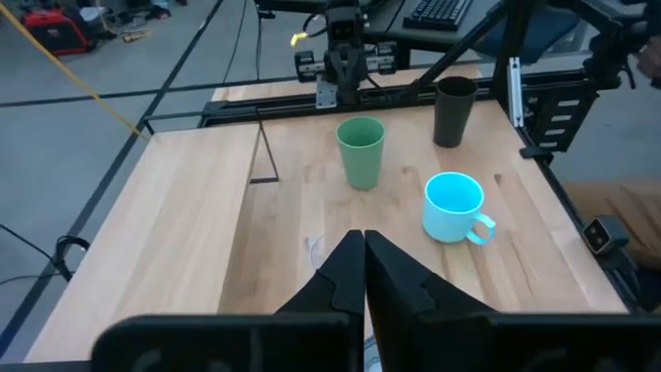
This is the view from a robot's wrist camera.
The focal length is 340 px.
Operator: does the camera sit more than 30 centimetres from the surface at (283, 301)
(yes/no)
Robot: Yes.
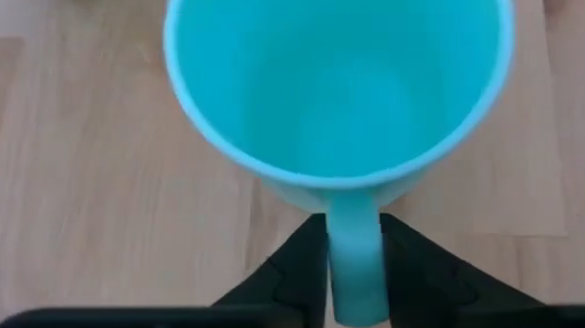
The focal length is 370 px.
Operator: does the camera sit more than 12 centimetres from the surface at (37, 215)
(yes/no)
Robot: Yes.
